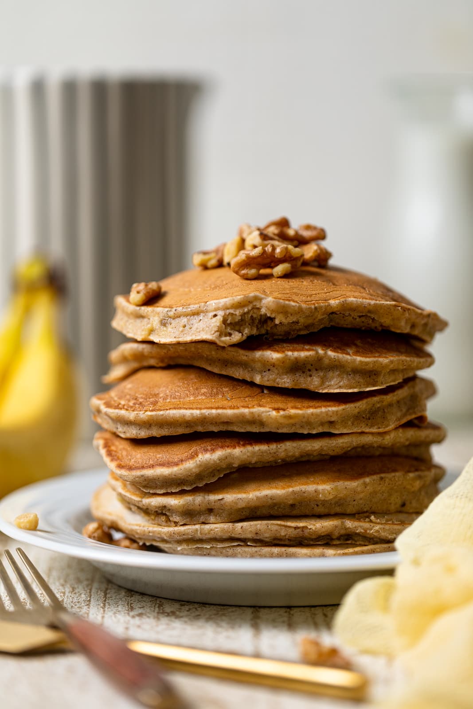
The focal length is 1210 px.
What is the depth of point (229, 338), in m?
0.37
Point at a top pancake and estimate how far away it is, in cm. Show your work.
Location: (271, 305)
Edge pixels: (118, 308), (435, 314)
Span in pixels = √((435 − 118)² + (314 − 308)²) = 317 px
Real span ≈ 10.1 cm
Distance = focal length × real span / span in pixels = 1210 × 10.1 / 317 = 38.6 cm
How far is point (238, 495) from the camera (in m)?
0.37
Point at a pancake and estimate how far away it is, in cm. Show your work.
Location: (247, 451)
Edge pixels: (105, 462), (443, 437)
Span in pixels = √((443 − 105)² + (462 − 437)²) = 339 px
Real span ≈ 10.5 cm
Distance = focal length × real span / span in pixels = 1210 × 10.5 / 339 = 37.5 cm
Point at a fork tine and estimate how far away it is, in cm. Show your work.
Location: (40, 580)
Edge pixels: (17, 547), (61, 609)
Span in pixels = √((61 − 17)² + (609 − 547)²) = 76 px
Real span ≈ 2.3 cm
Distance = focal length × real span / span in pixels = 1210 × 2.3 / 76 = 36.6 cm
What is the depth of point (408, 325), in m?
0.39
